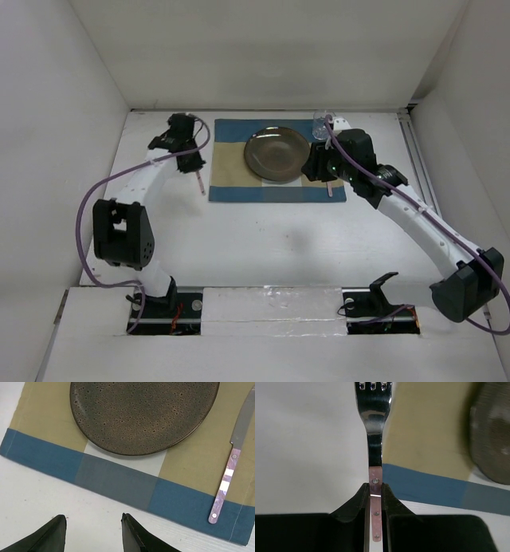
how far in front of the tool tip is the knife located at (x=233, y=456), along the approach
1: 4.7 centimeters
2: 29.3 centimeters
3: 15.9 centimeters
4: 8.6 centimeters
3: 15.9 centimeters
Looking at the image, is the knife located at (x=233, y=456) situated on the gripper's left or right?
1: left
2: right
2: right
